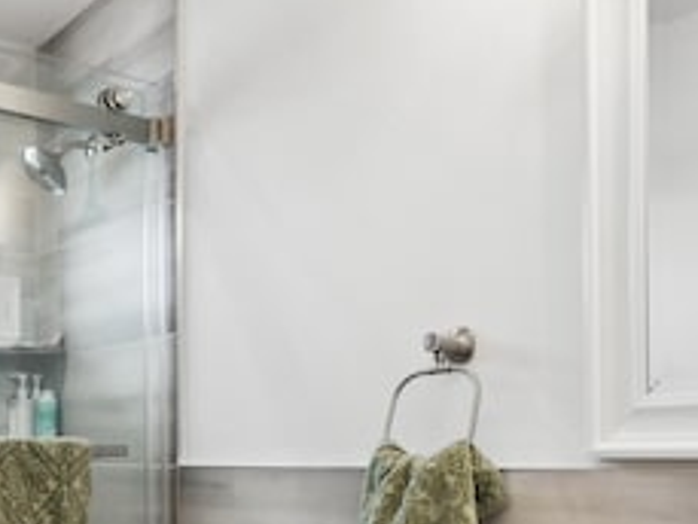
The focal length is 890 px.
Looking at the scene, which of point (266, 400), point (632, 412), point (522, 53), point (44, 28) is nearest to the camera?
point (632, 412)

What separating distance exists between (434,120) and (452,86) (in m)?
0.06

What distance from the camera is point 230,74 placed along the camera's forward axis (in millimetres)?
2078

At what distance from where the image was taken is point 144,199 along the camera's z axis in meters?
2.14

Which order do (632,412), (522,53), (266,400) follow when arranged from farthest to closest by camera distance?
(266,400)
(522,53)
(632,412)

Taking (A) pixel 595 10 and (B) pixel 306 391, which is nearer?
(A) pixel 595 10

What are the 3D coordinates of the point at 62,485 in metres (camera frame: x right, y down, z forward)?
(-0.60, 0.47, 1.76)

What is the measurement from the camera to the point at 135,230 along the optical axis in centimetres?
210

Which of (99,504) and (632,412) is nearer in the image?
(632,412)

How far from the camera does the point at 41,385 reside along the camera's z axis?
5.94 feet

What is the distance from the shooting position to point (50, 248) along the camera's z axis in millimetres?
1919

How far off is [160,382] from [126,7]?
3.38 feet

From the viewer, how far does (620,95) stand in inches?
54.0

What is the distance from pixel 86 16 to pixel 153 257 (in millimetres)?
864

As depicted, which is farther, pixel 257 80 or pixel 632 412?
pixel 257 80

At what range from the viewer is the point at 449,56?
1.62 meters

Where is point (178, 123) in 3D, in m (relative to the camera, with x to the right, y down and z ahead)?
(-0.43, -0.33, 2.20)

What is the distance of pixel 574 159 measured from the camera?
141 cm

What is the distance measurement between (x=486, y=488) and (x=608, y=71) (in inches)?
24.0

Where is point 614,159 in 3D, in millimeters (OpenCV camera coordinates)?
(343, -126, 1359)

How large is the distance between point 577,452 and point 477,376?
0.21 m

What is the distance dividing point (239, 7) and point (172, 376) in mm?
839

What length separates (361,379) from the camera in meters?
1.66
